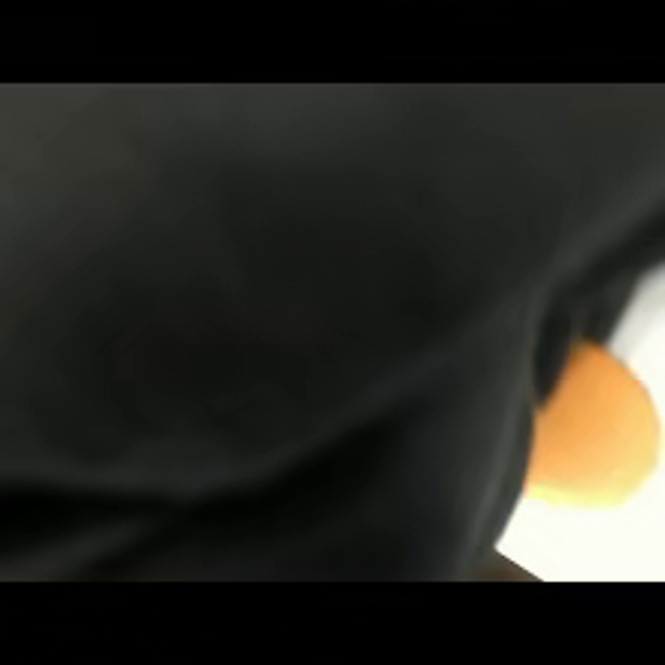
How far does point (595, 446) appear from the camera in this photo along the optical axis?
0.134 m

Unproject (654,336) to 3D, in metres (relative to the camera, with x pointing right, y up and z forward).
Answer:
(0.072, 0.007, 0.135)

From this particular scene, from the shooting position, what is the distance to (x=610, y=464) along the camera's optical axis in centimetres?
13.4

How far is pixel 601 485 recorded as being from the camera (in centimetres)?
13.6

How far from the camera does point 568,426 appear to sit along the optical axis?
13.5 cm

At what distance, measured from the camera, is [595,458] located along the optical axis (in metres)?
0.135

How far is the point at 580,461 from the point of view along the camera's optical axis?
0.446 ft

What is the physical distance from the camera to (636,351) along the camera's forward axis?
0.138 metres

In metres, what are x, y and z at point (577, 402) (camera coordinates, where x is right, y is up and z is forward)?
(0.056, -0.006, 0.133)

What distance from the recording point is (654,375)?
13.8cm

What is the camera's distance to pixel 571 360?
134 mm
